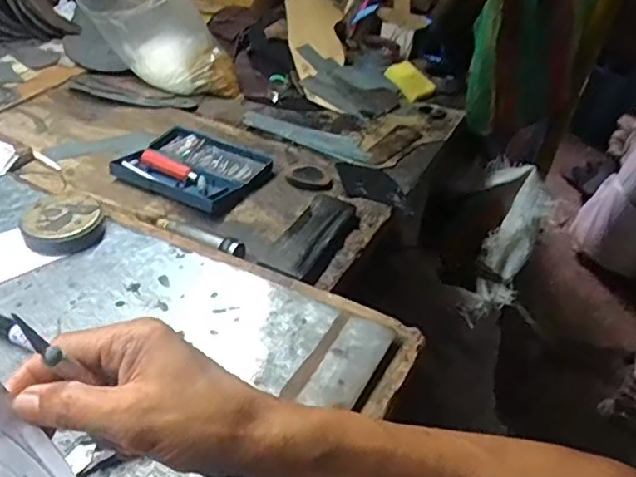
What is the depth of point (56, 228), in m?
0.578
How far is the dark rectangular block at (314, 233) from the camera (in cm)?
64.4
